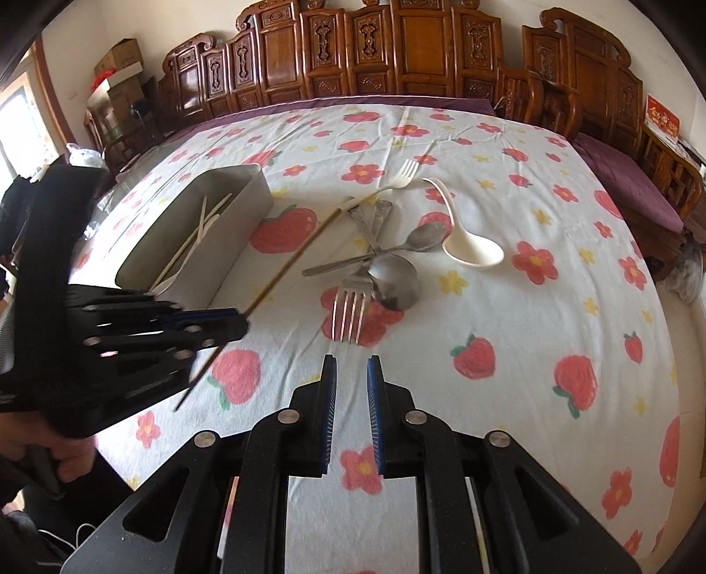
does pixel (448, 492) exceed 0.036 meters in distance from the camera yes
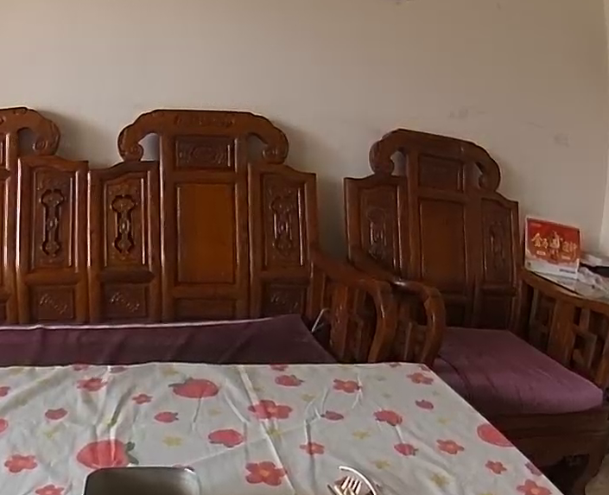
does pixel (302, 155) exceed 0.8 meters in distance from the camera yes
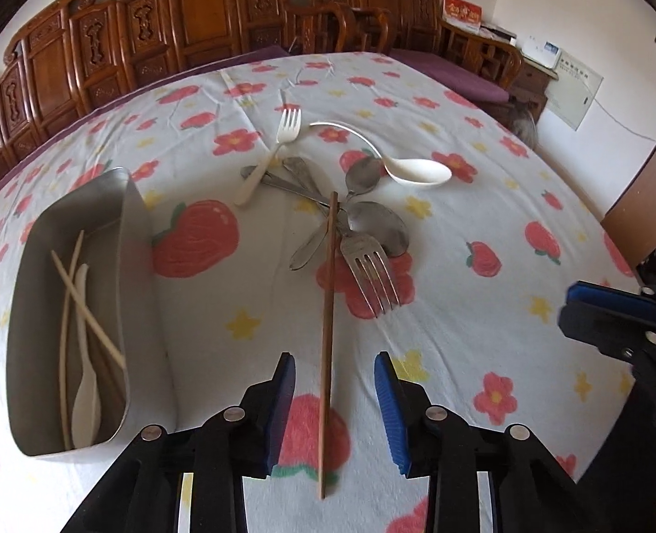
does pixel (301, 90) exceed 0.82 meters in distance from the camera no
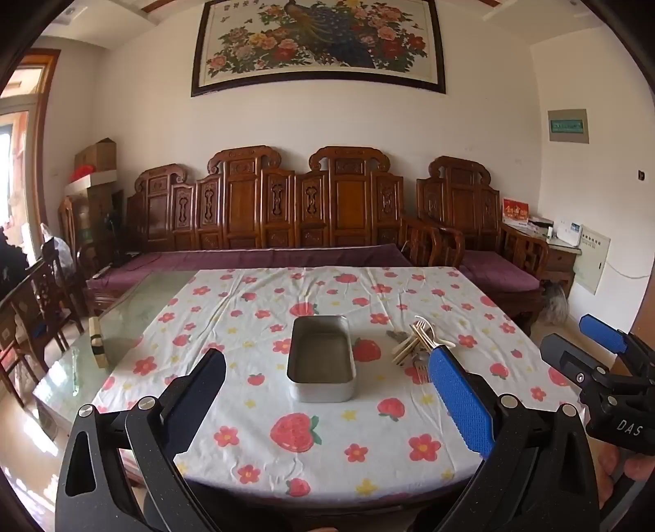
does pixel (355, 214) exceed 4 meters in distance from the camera no
